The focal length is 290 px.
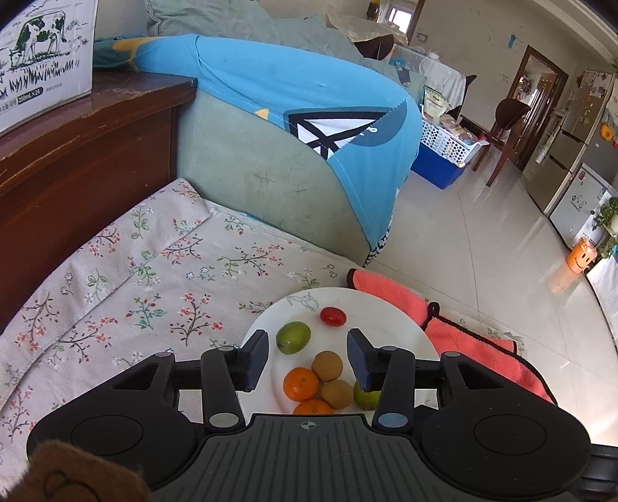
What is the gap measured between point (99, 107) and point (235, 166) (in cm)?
20.7

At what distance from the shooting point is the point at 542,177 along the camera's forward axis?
235.2 centimetres

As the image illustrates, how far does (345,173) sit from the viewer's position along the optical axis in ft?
1.069

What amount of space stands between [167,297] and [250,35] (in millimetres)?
773

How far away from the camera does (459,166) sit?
4.714ft

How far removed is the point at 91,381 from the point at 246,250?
24.2cm

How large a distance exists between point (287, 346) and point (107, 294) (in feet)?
0.658

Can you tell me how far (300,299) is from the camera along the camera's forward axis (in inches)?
12.04

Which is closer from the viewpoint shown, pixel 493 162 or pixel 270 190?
pixel 270 190

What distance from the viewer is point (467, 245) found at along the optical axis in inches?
47.80

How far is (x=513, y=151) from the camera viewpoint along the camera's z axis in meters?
3.650

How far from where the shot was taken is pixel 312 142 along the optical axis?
313 millimetres

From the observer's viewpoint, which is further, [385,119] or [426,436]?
[385,119]

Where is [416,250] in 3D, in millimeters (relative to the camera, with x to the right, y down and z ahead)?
(410, -62, 1059)

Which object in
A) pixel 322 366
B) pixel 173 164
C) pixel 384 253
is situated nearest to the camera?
pixel 322 366

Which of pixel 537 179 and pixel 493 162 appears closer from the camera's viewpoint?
pixel 493 162

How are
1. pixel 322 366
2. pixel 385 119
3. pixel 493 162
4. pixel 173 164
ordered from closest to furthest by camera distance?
pixel 322 366 → pixel 385 119 → pixel 173 164 → pixel 493 162

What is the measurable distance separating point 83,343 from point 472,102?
4634 mm

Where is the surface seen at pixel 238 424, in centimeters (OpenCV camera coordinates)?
(-1.7, 3.7, 6.0)

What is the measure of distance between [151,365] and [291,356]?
0.626ft

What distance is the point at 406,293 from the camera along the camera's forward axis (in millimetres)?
341

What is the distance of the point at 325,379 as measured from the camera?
236mm

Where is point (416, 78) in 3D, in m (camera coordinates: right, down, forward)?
(0.659, -1.160, 1.418)
